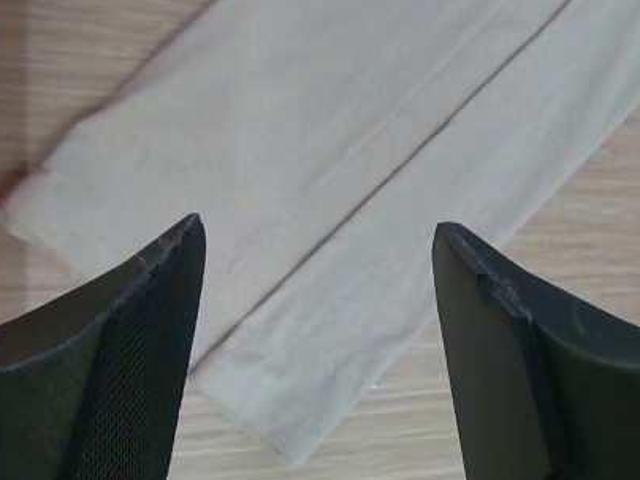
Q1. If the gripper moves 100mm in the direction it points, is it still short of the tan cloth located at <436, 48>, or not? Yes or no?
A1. Yes.

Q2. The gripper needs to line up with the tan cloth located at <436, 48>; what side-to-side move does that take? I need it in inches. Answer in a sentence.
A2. The off-center distance of the tan cloth located at <436, 48> from the gripper centerline is 2.6in right.

